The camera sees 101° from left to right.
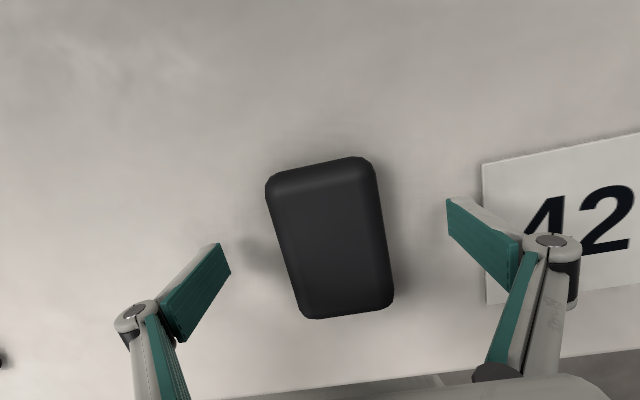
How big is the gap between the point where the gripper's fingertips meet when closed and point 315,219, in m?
0.021

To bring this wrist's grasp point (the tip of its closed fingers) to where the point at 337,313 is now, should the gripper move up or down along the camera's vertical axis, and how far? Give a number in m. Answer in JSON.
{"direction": "down", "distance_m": 0.053}

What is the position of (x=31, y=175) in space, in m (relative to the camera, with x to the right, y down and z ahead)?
(-0.200, -0.017, 0.183)

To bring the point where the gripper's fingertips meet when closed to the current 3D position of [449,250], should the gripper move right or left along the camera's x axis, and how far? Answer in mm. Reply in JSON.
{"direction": "right", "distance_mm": 85}

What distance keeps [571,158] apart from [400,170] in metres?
0.101

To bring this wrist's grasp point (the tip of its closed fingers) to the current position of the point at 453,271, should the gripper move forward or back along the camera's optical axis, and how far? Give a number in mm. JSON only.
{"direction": "forward", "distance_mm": 23}

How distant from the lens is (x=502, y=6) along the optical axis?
141 mm

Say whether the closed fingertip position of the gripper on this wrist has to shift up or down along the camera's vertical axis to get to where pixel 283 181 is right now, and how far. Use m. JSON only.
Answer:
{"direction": "up", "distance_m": 0.035}

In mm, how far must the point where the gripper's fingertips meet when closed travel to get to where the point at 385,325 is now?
98

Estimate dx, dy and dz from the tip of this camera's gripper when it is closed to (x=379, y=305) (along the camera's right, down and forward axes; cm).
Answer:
(3.2, 4.5, 0.5)

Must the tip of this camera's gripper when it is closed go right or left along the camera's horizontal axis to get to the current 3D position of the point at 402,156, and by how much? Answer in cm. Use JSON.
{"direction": "right", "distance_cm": 4.5}

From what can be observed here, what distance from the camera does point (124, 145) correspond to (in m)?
0.174

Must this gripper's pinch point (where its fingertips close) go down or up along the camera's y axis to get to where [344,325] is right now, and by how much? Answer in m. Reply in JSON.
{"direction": "down", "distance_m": 0.077}

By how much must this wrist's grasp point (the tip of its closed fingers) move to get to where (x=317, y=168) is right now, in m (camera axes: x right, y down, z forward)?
(-0.009, -0.043, -0.017)

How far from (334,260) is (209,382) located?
185 millimetres

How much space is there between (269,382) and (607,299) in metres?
0.277

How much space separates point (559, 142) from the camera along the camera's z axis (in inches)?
6.38

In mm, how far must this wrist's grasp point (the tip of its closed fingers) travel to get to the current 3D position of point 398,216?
50

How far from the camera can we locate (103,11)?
0.149m

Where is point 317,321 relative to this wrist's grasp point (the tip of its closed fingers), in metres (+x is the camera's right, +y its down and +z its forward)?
(-0.009, 0.074, 0.043)
